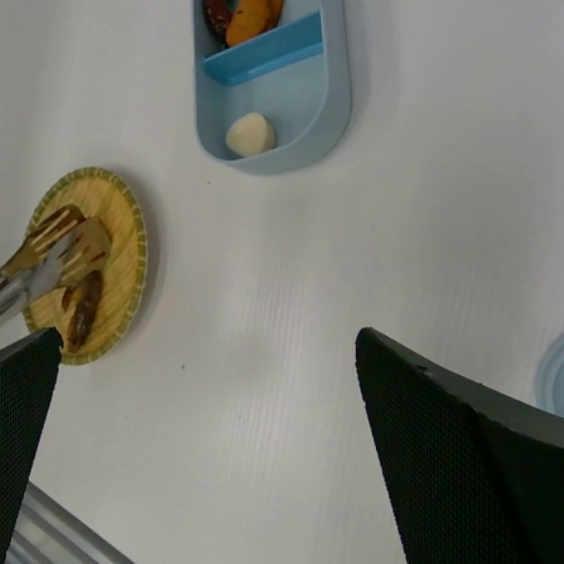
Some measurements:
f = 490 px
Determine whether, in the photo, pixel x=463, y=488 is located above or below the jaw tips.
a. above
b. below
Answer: b.
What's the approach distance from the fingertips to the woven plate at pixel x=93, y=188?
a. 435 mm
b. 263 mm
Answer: b.
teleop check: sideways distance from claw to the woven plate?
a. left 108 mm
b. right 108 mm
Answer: a.
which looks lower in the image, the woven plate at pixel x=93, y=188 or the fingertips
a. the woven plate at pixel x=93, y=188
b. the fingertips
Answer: b.
